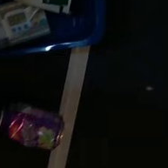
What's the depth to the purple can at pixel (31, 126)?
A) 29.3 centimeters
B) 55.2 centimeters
B
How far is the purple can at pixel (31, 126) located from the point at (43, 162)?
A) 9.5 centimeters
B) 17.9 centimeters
A
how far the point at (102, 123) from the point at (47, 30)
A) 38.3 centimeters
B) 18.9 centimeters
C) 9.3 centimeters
B
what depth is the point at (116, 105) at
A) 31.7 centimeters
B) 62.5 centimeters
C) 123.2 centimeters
B
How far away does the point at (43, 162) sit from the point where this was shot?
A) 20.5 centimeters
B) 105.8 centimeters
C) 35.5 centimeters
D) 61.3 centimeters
D
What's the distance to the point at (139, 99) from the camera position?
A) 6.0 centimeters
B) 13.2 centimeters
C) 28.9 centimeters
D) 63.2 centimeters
D
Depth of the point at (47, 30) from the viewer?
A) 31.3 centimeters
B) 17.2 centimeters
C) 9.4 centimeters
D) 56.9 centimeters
D
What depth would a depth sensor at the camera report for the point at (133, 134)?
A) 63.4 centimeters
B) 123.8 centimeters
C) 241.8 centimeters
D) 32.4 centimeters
A
